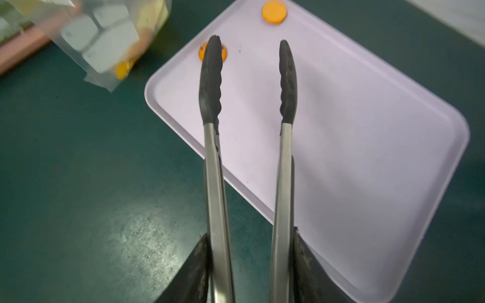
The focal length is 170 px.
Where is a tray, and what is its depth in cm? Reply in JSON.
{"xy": [381, 138], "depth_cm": 24.1}
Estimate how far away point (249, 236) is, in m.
0.207
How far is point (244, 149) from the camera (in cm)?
23.5
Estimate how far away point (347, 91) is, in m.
0.262
